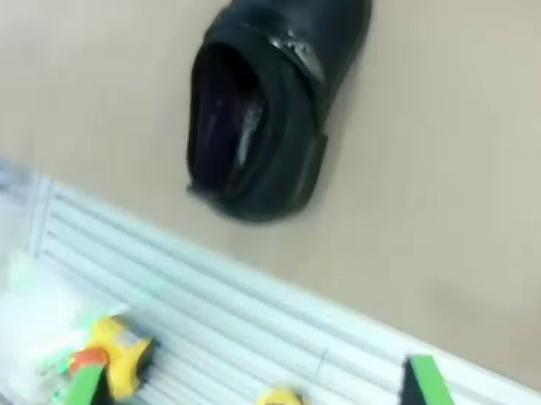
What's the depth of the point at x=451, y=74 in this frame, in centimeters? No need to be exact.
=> 36 centimeters from the camera.
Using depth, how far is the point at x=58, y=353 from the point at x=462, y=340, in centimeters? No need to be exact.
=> Somewhere around 54 centimeters.
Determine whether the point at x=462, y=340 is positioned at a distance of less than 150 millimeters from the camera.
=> No
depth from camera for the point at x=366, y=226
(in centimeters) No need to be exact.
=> 39 centimeters.
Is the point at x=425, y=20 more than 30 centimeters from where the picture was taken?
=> Yes
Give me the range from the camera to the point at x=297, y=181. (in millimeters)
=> Approximately 370 millimeters.
